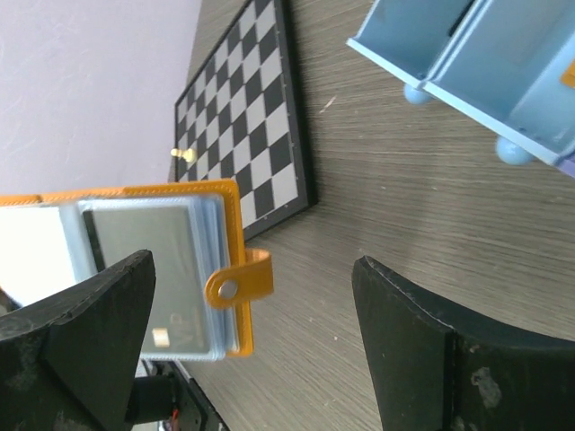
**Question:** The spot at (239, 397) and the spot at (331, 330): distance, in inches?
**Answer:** Approx. 6.8 in

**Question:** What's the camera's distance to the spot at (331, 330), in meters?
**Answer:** Approx. 0.336 m

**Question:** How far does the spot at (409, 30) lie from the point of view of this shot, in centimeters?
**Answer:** Approx. 25.8 cm

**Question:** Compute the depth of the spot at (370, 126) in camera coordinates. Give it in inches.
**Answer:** Approx. 13.0 in

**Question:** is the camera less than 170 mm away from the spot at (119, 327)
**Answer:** Yes

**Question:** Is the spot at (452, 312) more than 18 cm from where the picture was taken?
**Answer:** No

